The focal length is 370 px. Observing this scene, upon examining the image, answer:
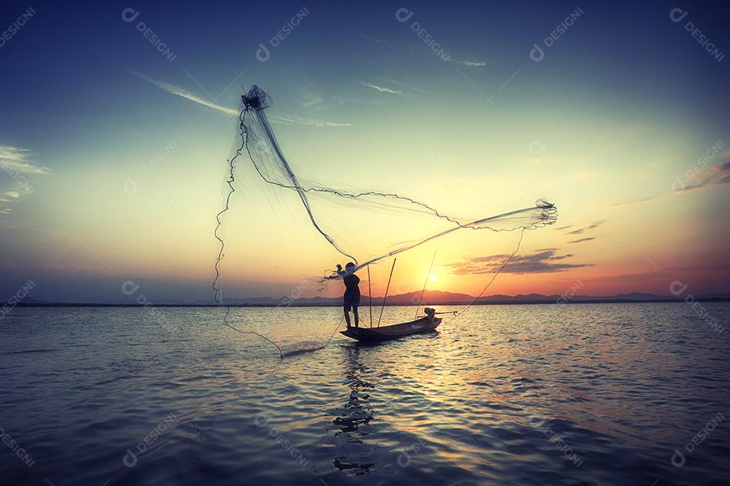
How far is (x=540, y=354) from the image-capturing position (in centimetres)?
2252

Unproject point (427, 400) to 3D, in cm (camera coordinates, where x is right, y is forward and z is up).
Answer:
(192, 1165, -493)

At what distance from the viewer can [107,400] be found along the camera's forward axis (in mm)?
11648

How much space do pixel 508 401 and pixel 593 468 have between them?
4631 mm

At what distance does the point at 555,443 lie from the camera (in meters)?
8.28

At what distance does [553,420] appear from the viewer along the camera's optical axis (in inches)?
390

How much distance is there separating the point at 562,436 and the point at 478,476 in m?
3.35

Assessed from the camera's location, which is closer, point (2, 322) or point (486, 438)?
point (486, 438)

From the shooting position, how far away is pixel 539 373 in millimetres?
16459

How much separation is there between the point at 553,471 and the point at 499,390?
6462mm

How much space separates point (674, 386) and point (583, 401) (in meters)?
4.96

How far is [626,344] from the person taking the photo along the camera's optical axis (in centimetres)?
2685

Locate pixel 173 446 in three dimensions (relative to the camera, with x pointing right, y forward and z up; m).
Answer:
(-4.14, 7.89, -4.42)

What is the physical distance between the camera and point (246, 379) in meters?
14.8

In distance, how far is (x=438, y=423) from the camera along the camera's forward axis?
949 centimetres

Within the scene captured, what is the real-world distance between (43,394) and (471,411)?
14228 millimetres

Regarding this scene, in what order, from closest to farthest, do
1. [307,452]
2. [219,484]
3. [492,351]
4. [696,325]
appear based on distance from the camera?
1. [219,484]
2. [307,452]
3. [492,351]
4. [696,325]

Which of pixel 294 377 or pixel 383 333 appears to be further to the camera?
pixel 383 333

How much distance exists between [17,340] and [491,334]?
4212 cm

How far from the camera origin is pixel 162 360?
19.5 meters

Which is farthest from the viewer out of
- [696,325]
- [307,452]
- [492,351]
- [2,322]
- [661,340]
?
[2,322]

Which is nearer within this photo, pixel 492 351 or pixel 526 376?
pixel 526 376

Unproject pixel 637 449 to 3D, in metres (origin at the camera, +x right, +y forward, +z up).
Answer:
(5.76, 8.10, -4.38)
